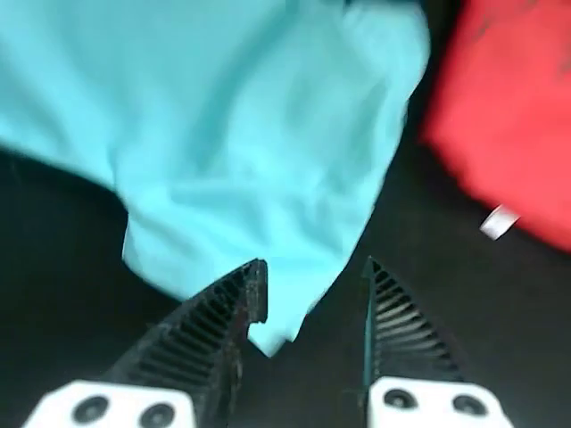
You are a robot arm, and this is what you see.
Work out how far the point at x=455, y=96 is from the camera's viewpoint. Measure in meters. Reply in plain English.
Measured from the camera, the point at x=455, y=96 is 0.235 meters away.
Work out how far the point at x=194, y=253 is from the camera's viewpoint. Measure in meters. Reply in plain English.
Measured from the camera, the point at x=194, y=253 is 0.243 meters away.
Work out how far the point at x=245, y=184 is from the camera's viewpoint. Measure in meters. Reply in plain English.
Measured from the camera, the point at x=245, y=184 is 0.245 meters away.
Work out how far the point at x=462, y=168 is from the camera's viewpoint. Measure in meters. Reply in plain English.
Measured from the camera, the point at x=462, y=168 is 0.236 meters away.
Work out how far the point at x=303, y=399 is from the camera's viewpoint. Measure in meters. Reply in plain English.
Measured from the camera, the point at x=303, y=399 is 0.256 meters away.
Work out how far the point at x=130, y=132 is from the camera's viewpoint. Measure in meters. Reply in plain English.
Measured from the camera, the point at x=130, y=132 is 0.235 meters away.
